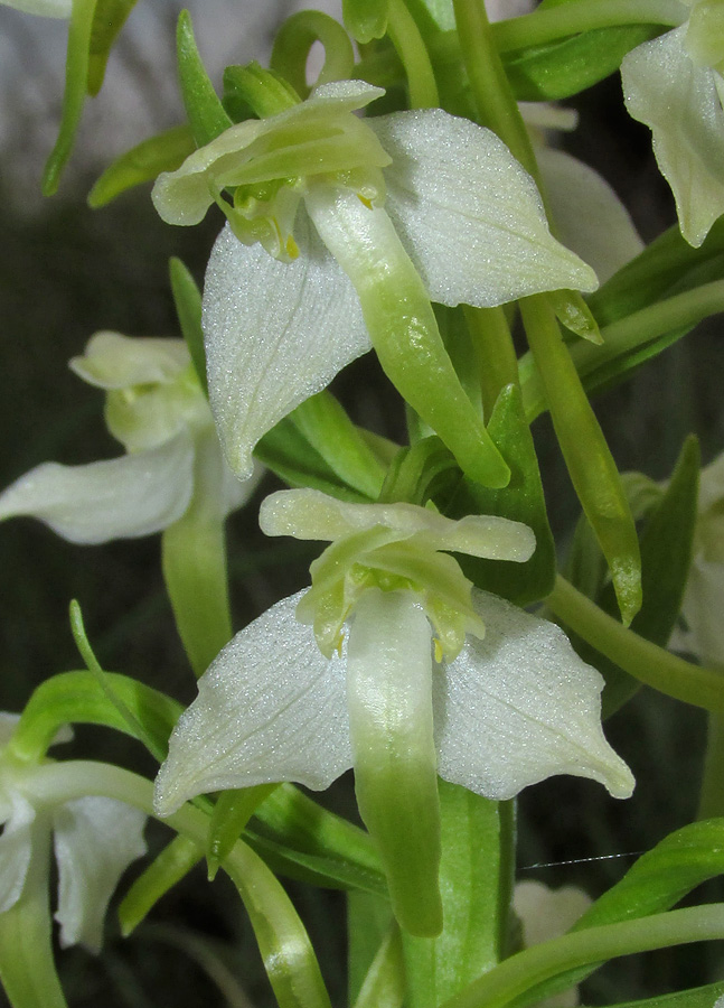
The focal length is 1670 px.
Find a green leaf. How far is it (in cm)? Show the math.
Pixel: (654, 574)
Edge pixels: (604, 715), (698, 446)
Apparent size = √((698 - 604)² + (715 - 446)²) = 285 px
Physical size ≈ 1.3 cm
Depth = focal length × physical size / apparent size = 1670 × 1.3 / 285 = 7.6 cm
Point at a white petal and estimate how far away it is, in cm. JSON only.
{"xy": [397, 519], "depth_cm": 5.7}
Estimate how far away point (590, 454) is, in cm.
6.3
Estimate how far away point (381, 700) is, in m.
0.062
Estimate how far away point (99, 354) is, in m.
0.090
